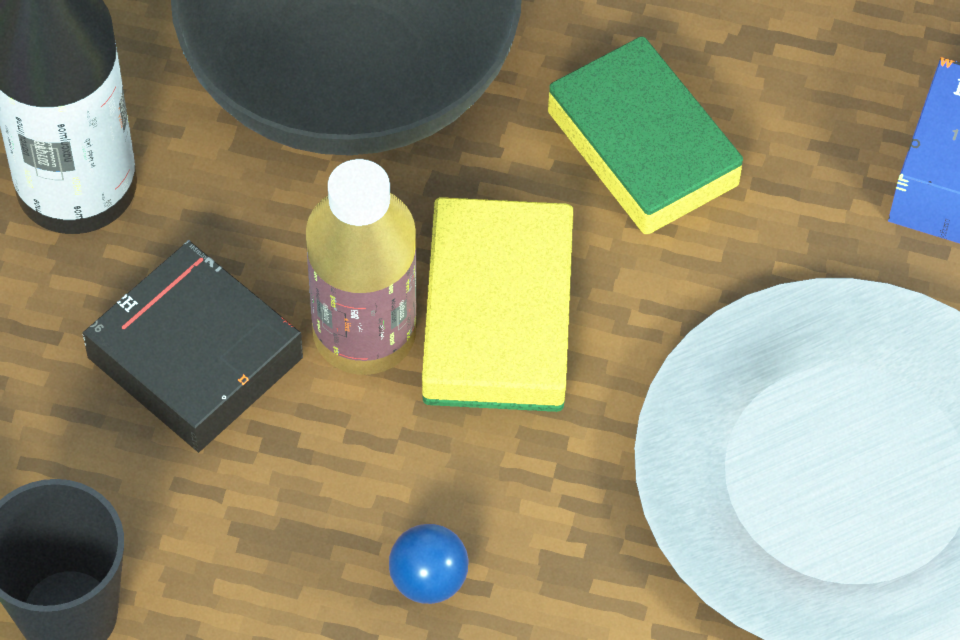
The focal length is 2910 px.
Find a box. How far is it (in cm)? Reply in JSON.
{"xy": [193, 345], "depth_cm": 150.3}
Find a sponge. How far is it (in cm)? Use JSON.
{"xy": [644, 134], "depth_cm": 157.6}
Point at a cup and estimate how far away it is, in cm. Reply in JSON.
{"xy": [60, 560], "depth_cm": 145.6}
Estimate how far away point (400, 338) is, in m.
1.51
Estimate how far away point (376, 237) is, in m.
1.43
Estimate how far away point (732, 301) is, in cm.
155.4
